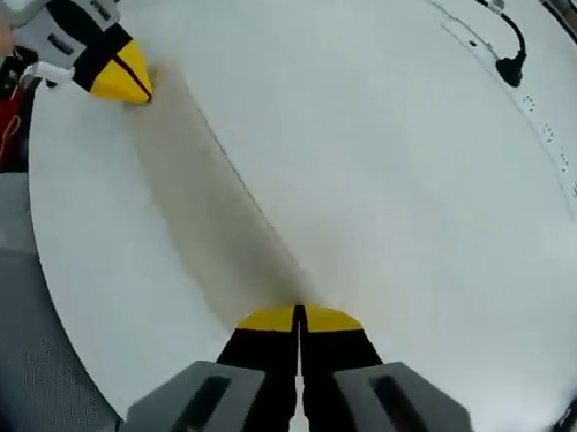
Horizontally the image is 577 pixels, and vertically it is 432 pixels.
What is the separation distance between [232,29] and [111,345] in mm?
340

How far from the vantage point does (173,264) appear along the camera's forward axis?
168 mm

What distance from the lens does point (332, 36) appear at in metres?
0.176

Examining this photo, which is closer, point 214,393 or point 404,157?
point 214,393

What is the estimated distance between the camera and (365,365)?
0.064 meters

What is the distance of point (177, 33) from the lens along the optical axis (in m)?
0.196

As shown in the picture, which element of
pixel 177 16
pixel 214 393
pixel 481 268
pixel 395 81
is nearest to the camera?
pixel 214 393

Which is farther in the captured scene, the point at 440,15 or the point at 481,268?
the point at 440,15

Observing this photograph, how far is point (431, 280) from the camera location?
150 mm

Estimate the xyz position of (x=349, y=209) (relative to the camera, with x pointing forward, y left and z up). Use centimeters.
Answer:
(16.1, -4.1, 0.4)

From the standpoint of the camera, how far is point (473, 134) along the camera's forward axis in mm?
156

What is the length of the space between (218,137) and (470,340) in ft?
0.868

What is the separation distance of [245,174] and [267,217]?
35 millimetres

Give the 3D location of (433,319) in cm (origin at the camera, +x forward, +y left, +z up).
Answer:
(14.7, -10.6, -8.0)

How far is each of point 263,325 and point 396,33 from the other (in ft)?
0.858

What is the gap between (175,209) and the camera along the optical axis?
160mm

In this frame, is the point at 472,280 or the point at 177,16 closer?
the point at 472,280

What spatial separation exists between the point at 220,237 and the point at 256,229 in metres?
0.025

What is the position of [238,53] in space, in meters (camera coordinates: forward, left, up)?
(0.183, 0.047, 0.147)

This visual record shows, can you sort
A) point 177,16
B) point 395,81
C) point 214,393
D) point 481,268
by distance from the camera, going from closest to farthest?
1. point 214,393
2. point 481,268
3. point 395,81
4. point 177,16

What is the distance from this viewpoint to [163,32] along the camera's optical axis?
0.653ft

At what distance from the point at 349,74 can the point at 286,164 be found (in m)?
0.094

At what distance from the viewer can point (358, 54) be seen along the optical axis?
0.172m
